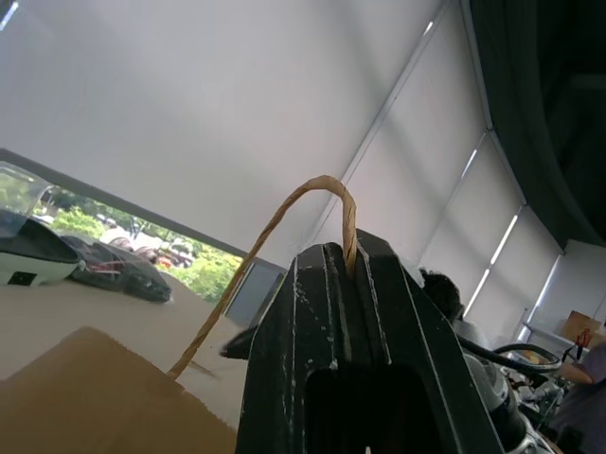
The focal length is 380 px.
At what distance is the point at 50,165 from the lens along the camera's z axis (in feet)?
2.778

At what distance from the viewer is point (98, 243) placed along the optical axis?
657 millimetres

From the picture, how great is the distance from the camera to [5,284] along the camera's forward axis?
47.5cm

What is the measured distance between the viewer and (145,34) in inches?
37.06

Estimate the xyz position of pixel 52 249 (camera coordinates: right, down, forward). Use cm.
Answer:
(-39.0, 3.5, 57.3)

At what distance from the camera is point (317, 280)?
71mm

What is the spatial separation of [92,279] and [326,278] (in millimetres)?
636

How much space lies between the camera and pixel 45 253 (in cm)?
55.0

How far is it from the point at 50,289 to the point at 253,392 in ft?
1.923

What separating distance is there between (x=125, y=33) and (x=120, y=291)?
65.2 cm

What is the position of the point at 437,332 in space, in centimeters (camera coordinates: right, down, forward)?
(2.2, 1.8, 6.2)

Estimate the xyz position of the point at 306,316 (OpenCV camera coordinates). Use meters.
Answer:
(0.000, 0.015, 0.063)

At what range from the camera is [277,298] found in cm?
7.0

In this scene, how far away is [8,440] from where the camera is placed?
5.13 inches

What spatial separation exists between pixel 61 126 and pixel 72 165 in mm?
91

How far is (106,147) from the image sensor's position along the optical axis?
939 mm
